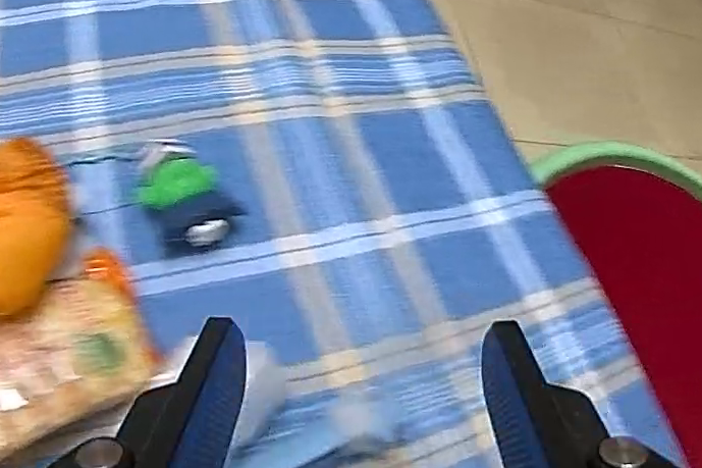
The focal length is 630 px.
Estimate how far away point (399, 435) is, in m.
0.190
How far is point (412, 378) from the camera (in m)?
0.204
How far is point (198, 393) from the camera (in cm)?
9.3
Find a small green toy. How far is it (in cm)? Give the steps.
Pixel: (183, 196)
Edge pixels: (152, 218), (214, 172)
Apparent size = sqrt((214 - 152)^2 + (218 - 172)^2) = 77 px
Physical size: about 2.7 cm
Distance = focal length * physical size / apparent size = 630 * 2.7 / 77 = 22.1 cm
